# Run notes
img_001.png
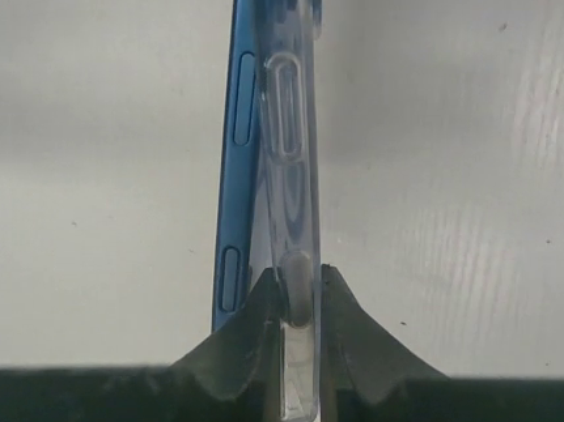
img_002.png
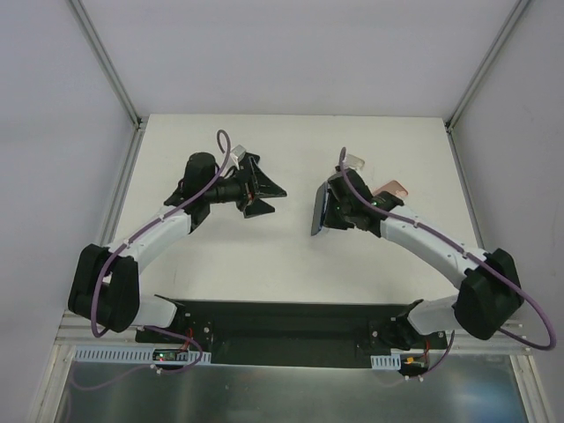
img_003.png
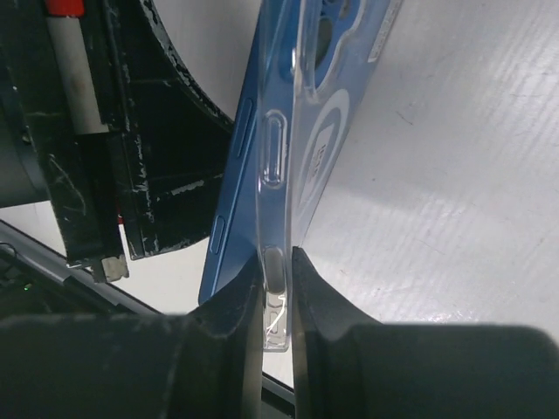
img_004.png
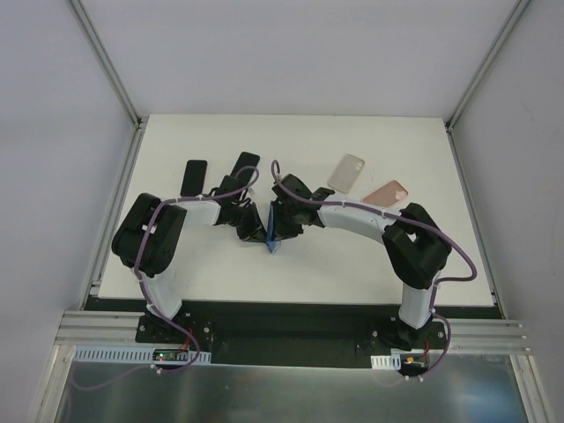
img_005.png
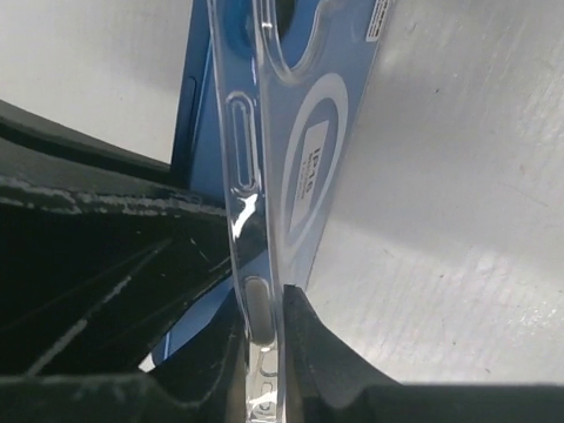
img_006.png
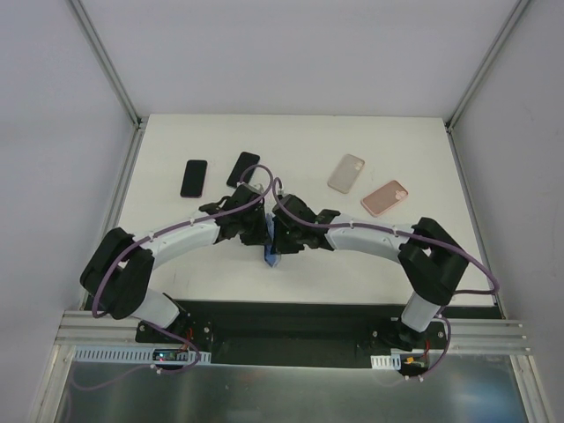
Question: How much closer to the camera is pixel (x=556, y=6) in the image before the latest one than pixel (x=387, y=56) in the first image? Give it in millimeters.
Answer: 101 mm

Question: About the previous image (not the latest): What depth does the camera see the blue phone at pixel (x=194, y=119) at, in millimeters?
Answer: 116 mm

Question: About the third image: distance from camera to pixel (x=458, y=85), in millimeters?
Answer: 125 mm

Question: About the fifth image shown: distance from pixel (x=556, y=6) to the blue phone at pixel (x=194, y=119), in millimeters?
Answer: 103 mm

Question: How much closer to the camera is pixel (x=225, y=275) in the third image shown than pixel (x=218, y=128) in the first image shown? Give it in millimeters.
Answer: 150 mm

